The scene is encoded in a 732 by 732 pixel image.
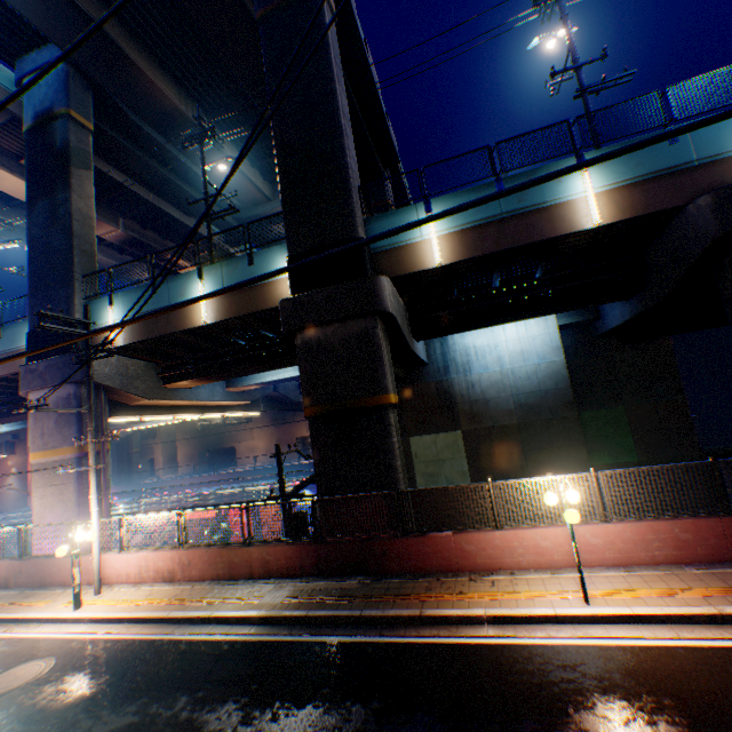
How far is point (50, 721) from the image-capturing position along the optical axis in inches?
264

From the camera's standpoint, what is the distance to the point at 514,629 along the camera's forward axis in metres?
7.32

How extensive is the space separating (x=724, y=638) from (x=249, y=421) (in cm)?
6240

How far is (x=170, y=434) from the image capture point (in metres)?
67.9

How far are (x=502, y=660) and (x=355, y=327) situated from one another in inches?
378

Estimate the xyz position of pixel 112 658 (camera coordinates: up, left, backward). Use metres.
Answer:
(-6.79, 5.89, -8.51)

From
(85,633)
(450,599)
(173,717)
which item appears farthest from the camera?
(85,633)

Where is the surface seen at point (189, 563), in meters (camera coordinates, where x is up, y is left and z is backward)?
(-6.47, 5.80, -12.01)

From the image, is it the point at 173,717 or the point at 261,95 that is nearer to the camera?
the point at 173,717

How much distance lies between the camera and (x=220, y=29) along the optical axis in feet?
59.2

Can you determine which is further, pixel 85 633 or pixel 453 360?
pixel 453 360

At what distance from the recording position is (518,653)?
6637 mm

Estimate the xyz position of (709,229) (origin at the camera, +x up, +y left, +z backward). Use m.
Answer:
(3.90, -9.81, -10.45)

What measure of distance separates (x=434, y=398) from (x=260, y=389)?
14.9 meters

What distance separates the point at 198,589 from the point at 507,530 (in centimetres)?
935

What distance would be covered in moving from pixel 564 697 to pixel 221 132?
3243 cm

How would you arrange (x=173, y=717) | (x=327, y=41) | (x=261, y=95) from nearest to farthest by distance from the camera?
(x=173, y=717) → (x=327, y=41) → (x=261, y=95)

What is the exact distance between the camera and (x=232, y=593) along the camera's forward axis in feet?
34.8

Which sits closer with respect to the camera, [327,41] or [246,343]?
[327,41]

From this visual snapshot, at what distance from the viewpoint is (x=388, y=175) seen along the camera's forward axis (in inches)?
1226

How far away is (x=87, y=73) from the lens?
1945cm

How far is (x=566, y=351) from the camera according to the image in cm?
2162

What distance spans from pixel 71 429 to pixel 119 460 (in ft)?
149
